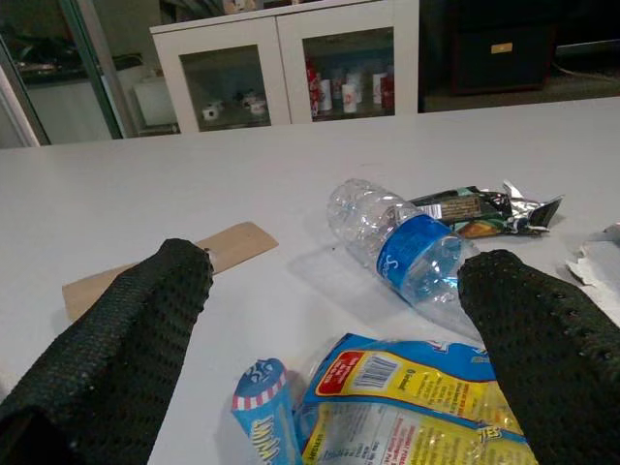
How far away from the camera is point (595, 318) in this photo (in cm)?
6.6

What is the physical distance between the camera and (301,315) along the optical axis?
248mm

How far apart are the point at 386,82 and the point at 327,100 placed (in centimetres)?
16.3

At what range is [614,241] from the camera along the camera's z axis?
25.7 centimetres

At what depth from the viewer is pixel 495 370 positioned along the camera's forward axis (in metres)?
0.089

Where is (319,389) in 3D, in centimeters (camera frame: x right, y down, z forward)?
(0.5, 7.0, 16.8)

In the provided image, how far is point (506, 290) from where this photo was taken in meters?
0.083

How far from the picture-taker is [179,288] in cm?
8.1

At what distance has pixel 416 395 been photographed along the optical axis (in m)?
0.152

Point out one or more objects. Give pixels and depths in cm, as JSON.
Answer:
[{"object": "dark foil wrapper", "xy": [480, 208], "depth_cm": 28.5}, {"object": "blue label", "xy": [403, 242], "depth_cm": 22.7}]

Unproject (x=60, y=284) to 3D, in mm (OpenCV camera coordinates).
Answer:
(-199, 45, 314)

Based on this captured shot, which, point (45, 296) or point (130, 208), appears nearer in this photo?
point (45, 296)

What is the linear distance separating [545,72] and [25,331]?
1.109m

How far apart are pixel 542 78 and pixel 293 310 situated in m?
0.992

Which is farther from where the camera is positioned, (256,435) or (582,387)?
(256,435)

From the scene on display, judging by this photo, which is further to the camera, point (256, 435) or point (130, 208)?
point (130, 208)

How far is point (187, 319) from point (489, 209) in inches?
10.11

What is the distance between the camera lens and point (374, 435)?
0.452 ft
